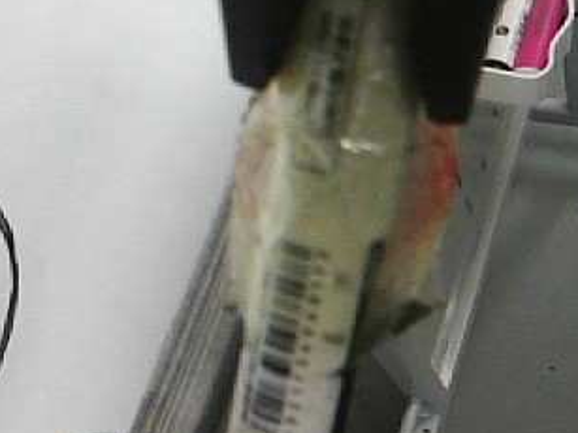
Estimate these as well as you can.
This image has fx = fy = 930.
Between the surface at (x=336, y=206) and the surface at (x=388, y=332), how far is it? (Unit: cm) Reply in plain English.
I'd say 2.2 cm.
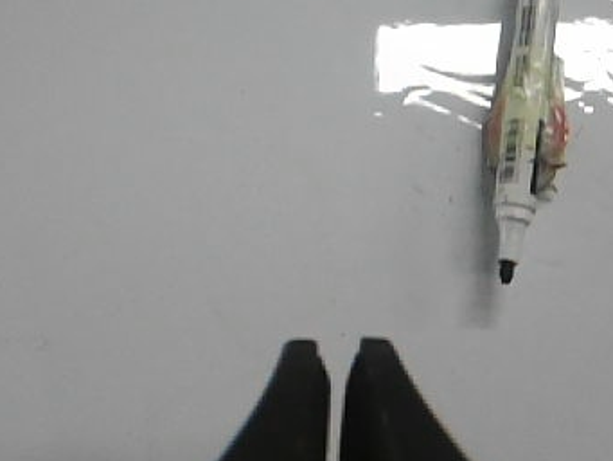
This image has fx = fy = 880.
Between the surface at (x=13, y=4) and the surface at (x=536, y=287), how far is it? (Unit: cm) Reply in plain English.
I'd say 23.1 cm.
